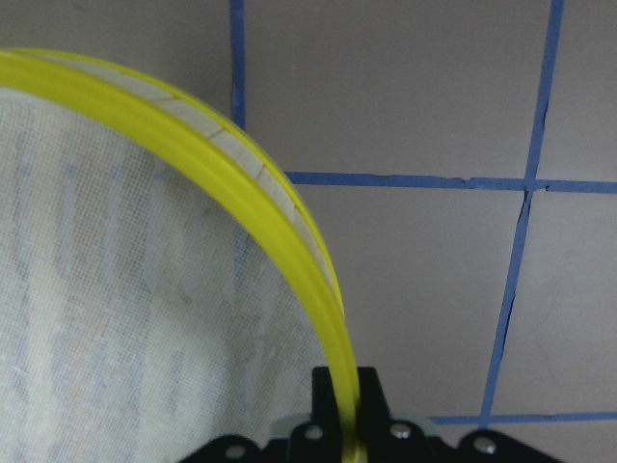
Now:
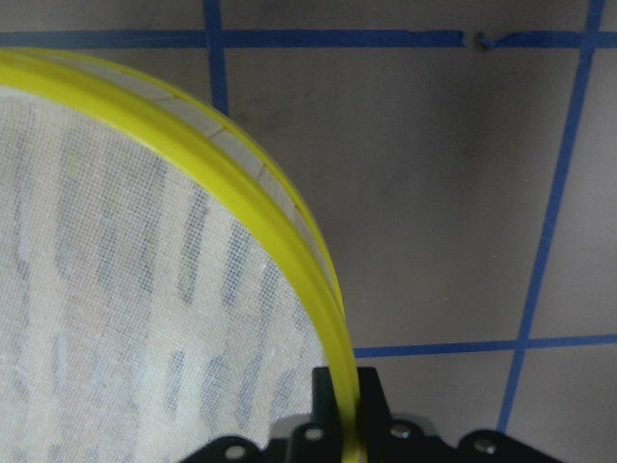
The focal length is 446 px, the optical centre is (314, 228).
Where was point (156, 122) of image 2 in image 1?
moved
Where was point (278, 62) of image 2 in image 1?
out of view
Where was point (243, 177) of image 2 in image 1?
moved
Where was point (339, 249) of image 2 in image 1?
hidden
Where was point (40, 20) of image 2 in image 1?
out of view
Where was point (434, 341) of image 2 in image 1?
hidden
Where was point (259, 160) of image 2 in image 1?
moved
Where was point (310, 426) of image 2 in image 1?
on the gripper
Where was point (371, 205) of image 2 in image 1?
hidden
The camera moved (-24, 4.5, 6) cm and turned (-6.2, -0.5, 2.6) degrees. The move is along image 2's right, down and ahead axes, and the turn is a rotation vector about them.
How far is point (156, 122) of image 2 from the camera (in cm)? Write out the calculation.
Match in image 1: it moved, so can't triangulate
Depth ≈ 11.0 cm
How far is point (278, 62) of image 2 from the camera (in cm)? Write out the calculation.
Match in image 1: out of view, so can't triangulate
Depth ≈ 27.5 cm
